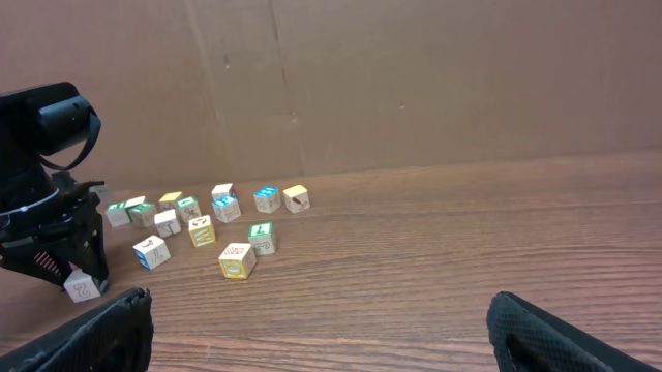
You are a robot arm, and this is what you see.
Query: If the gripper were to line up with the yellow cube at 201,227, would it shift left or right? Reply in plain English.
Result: Should be left.
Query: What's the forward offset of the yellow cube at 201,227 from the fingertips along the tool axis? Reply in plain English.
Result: That'd be 0.330 metres.
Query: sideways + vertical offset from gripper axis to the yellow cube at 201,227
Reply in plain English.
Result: It's 0.180 metres to the left and 0.180 metres down.
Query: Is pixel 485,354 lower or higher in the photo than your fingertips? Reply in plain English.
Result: Pixel 485,354 is lower in the photo.
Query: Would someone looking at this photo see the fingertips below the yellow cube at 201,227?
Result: Yes.
